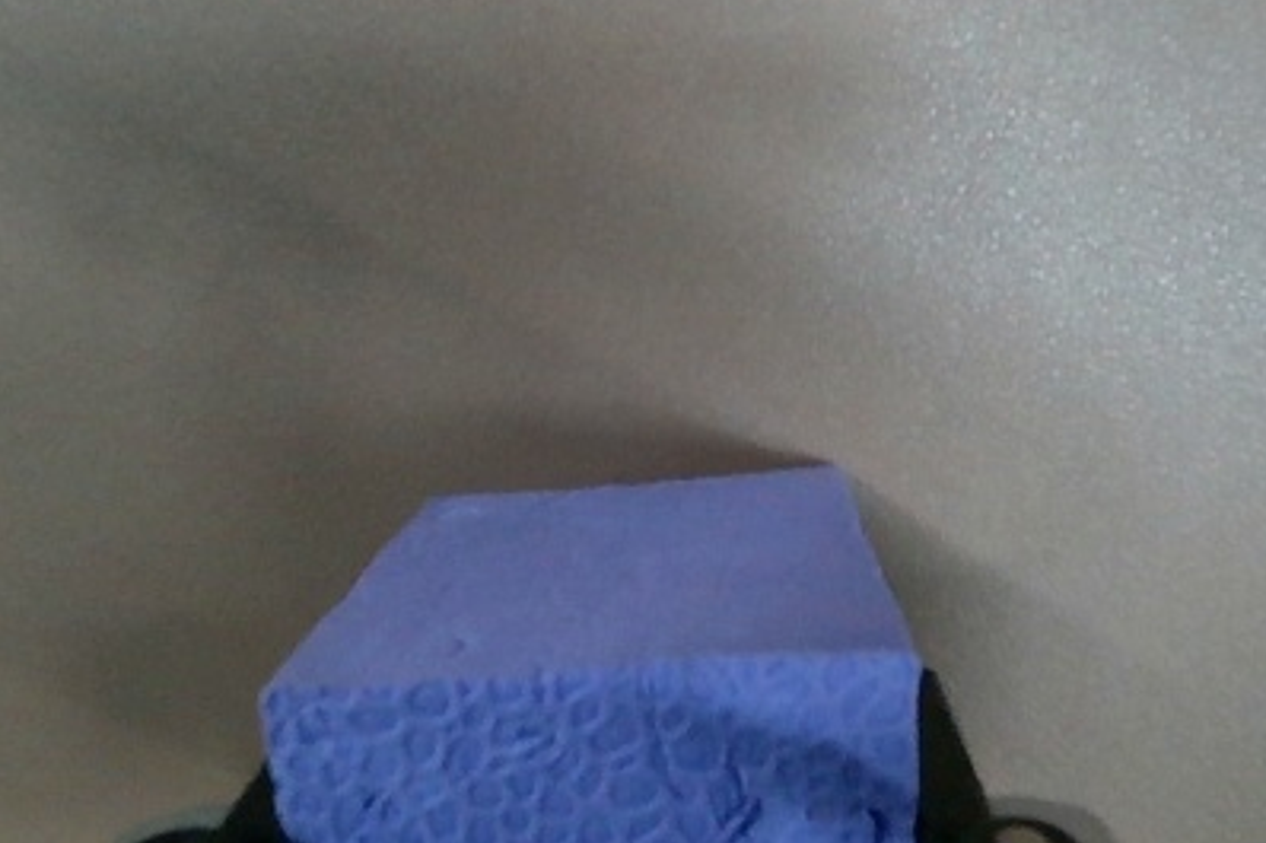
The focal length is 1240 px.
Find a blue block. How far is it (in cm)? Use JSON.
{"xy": [596, 723], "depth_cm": 11.4}
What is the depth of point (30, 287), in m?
0.171
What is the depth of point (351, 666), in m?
0.119
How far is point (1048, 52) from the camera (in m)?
0.165
